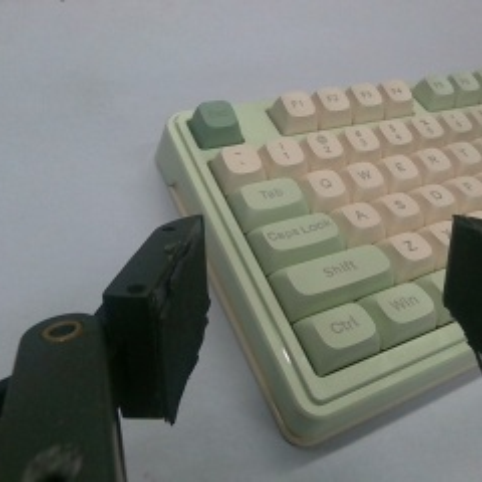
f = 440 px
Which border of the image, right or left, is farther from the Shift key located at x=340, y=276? left
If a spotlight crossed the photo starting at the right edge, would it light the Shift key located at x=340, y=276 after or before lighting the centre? before
